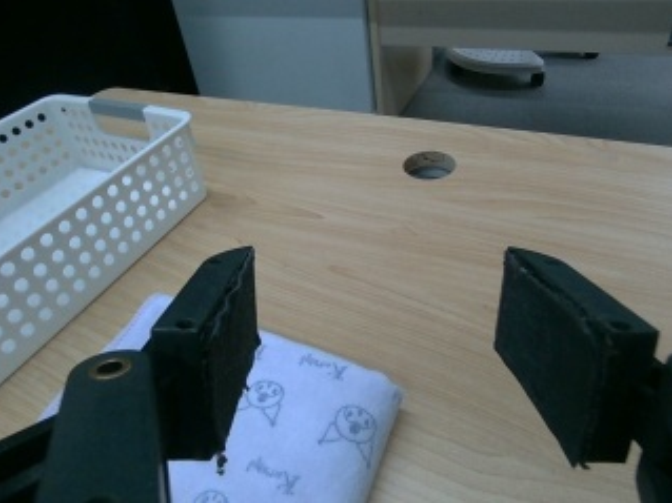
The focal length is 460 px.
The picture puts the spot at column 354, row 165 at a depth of 454 mm.
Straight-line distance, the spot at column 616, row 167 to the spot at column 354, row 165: 234 mm.
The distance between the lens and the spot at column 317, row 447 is 218 mm.
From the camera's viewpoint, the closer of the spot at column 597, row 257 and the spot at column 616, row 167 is the spot at column 597, row 257.
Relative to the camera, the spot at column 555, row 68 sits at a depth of 1852 mm.
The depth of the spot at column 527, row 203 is 378 mm.
